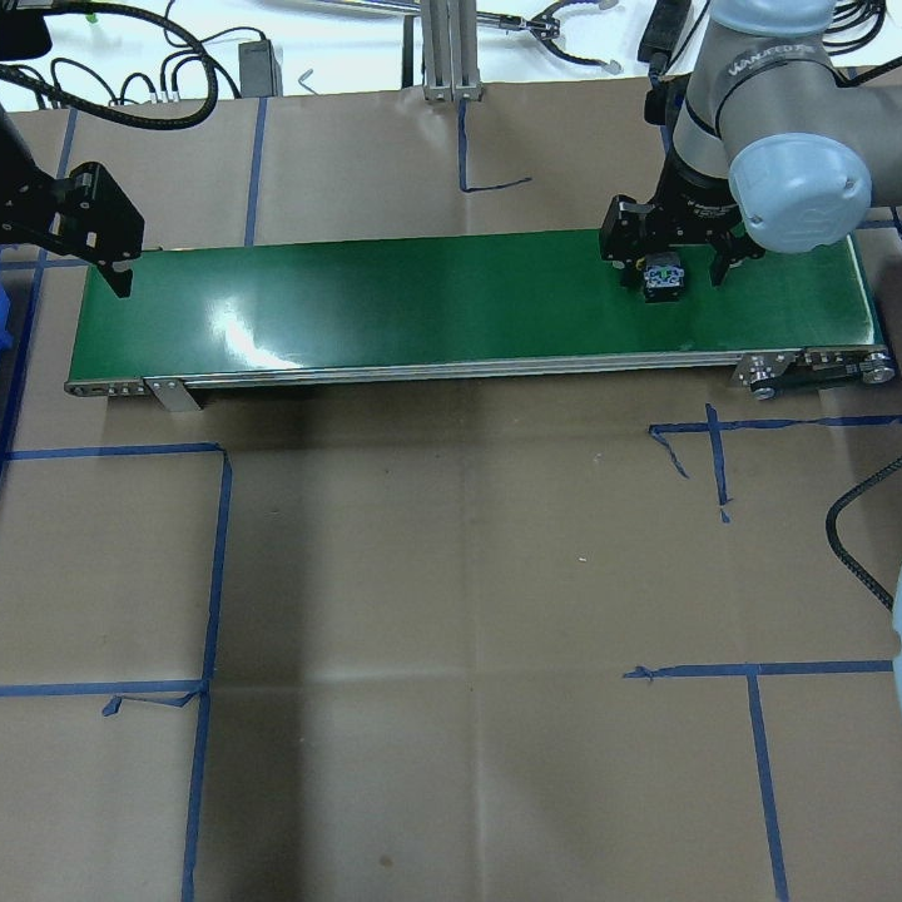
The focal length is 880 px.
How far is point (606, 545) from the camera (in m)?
0.831
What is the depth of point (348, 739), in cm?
76.9
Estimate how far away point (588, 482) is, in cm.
85.7
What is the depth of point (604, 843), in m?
0.721
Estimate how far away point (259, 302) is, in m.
0.888
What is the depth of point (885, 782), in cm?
73.7
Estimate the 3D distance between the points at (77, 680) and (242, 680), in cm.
15.3
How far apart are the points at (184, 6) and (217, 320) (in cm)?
69.1
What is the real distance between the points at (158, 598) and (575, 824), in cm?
43.2
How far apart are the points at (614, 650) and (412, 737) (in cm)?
19.6
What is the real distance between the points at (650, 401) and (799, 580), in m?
0.225
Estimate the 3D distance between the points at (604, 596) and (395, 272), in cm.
38.3
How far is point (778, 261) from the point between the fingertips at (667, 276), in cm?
11.9
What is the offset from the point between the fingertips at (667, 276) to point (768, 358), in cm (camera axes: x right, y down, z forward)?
9.8, 8.0, -0.1
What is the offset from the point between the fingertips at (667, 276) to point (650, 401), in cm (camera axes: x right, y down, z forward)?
-0.5, 11.9, 4.7
